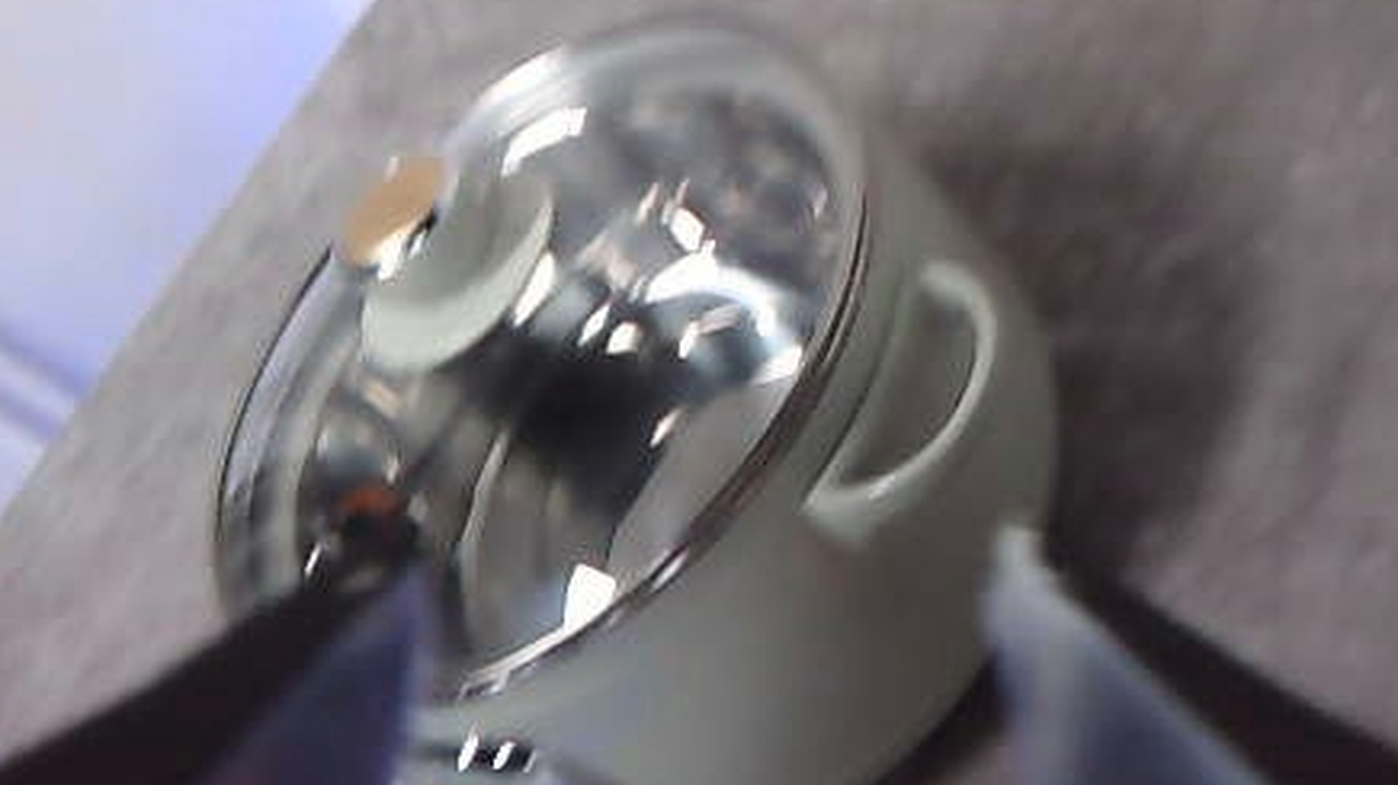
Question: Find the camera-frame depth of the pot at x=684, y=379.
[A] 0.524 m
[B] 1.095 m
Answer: [A]

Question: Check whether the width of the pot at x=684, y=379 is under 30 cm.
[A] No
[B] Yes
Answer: [B]

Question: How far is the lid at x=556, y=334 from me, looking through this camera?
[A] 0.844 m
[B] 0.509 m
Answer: [B]

